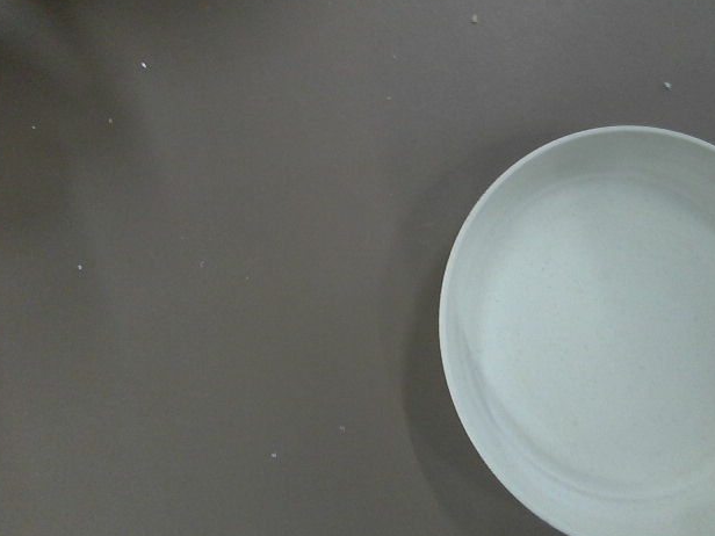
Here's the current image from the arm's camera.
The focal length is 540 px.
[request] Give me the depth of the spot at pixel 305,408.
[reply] Its depth is about 24.5 cm.
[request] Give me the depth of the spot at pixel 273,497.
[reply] Its depth is about 23.9 cm.
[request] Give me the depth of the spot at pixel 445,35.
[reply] Its depth is about 27.0 cm.
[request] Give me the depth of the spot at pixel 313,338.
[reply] Its depth is about 24.9 cm.
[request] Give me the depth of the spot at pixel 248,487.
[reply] Its depth is about 23.9 cm.
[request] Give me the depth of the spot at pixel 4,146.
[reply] Its depth is about 25.1 cm.
